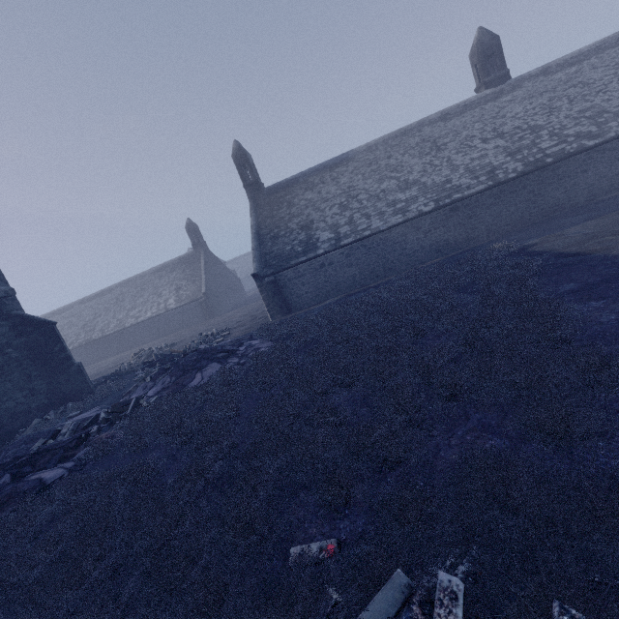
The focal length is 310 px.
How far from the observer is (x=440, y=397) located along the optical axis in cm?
551

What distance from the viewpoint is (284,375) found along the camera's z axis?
9352 mm

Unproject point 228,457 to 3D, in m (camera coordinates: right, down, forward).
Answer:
(-1.69, 3.10, 6.47)

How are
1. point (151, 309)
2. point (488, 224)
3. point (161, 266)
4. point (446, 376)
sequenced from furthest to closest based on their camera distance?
1. point (161, 266)
2. point (151, 309)
3. point (488, 224)
4. point (446, 376)

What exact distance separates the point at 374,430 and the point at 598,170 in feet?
70.4

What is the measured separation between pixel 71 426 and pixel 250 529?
1105 centimetres

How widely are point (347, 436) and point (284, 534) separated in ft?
5.39

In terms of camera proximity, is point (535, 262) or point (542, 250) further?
point (542, 250)

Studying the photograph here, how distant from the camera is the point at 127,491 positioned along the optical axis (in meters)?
6.36

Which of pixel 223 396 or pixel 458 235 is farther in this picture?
pixel 458 235

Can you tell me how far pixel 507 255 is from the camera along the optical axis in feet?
43.5

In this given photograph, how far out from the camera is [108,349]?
39.9 metres

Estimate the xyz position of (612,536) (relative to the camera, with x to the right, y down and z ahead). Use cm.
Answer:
(241, 180, 246)

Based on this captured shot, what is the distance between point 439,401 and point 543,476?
77.3 inches

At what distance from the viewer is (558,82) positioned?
20469 millimetres

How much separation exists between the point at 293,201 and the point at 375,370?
60.6ft

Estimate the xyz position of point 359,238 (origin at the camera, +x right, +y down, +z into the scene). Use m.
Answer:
(3.01, -4.29, 18.67)

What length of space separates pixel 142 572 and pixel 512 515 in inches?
179

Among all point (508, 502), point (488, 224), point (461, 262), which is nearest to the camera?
point (508, 502)

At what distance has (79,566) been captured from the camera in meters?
4.48

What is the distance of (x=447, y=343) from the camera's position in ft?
22.6

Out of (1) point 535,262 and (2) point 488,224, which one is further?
(2) point 488,224

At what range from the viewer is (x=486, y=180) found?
58.4 ft
